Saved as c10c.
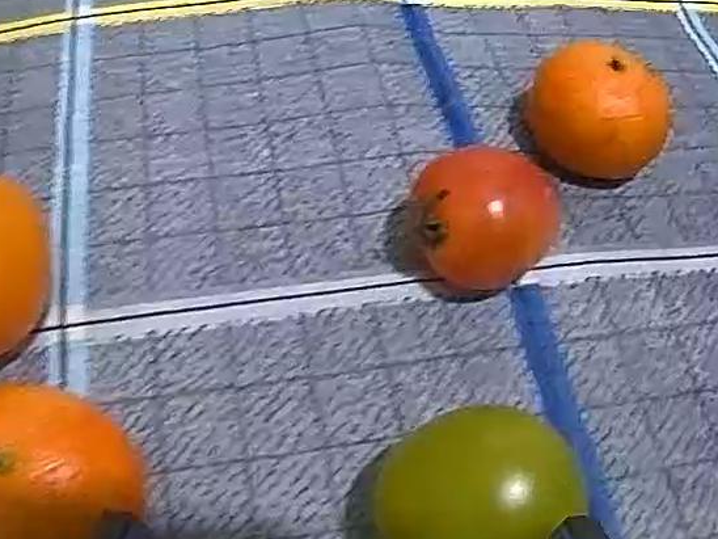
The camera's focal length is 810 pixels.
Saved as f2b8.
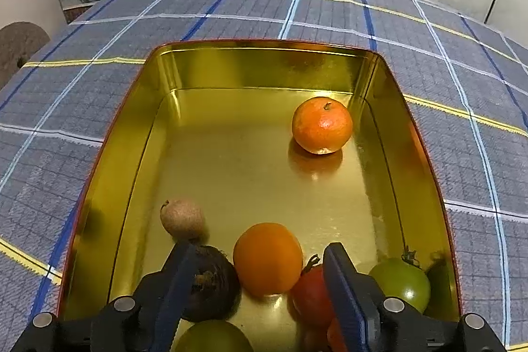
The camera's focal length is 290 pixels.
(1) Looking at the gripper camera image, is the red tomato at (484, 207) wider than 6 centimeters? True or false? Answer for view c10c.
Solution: False
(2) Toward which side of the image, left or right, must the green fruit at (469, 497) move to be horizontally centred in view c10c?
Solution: Left
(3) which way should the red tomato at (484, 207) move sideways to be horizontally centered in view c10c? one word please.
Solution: Left
